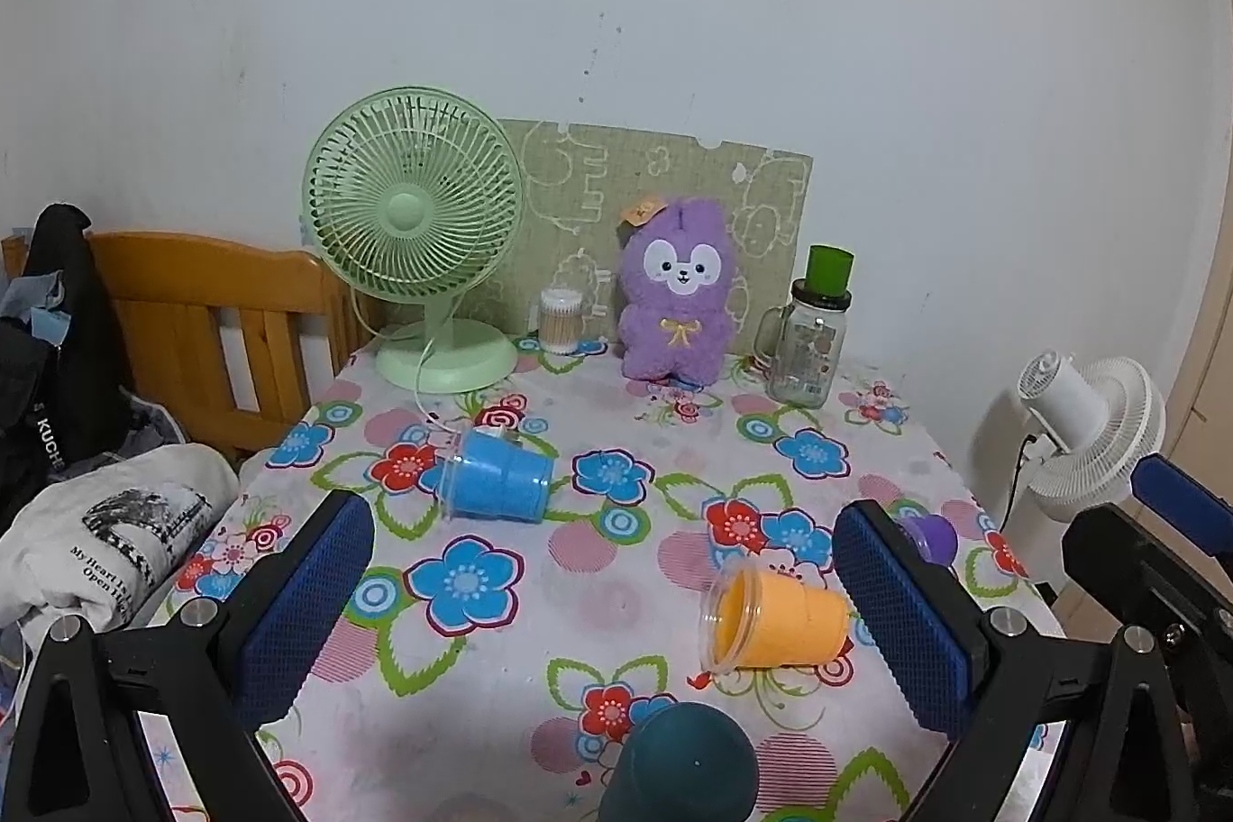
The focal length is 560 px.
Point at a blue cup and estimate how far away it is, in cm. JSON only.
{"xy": [497, 479], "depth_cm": 40.1}
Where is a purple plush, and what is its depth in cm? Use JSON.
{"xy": [676, 294], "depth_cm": 63.3}
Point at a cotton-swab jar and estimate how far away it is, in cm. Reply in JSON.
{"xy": [561, 321], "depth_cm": 70.2}
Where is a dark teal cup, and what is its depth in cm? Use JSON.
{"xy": [678, 780], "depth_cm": 15.3}
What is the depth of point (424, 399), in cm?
58.2
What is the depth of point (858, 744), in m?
0.244
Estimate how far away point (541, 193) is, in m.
0.687
